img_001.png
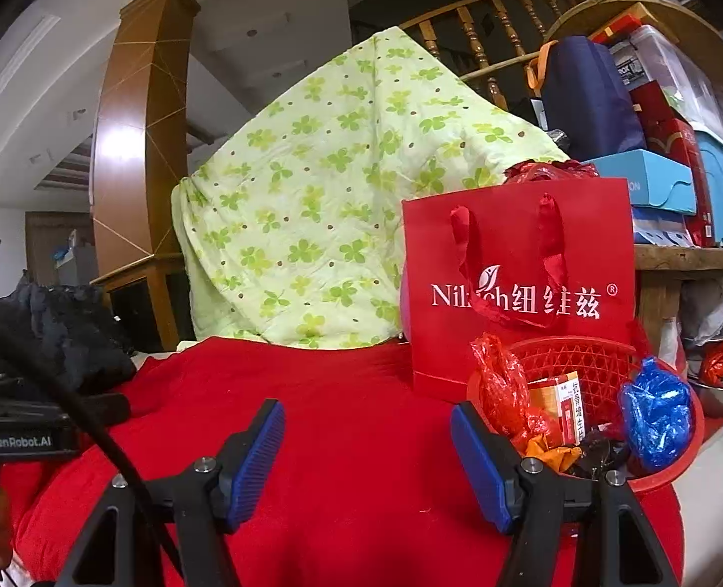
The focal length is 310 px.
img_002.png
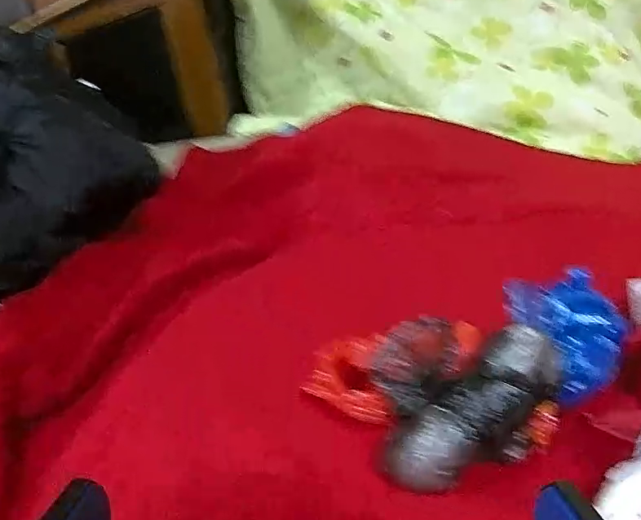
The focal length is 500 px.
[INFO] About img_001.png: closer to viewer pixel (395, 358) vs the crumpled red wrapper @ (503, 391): the crumpled red wrapper @ (503, 391)
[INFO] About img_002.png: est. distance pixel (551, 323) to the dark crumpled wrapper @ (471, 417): 9.4 centimetres
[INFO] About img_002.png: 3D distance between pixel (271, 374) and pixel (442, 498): 16.4 centimetres
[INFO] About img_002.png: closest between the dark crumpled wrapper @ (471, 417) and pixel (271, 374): the dark crumpled wrapper @ (471, 417)
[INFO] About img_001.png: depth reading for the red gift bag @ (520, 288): 36.2 centimetres
